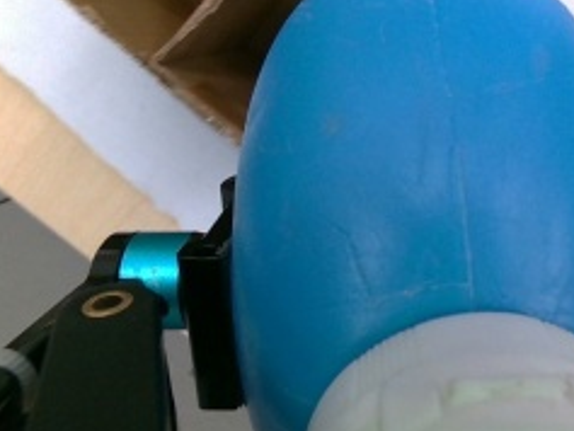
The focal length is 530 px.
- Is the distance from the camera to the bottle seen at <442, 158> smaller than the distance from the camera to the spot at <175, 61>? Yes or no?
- yes
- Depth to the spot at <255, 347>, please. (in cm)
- 7.6 centimeters
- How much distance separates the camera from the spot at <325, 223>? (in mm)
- 70 millimeters
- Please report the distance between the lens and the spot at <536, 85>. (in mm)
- 70 millimeters
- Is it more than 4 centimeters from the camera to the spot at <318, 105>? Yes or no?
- yes
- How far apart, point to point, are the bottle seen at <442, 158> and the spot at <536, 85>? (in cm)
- 1.9 centimeters
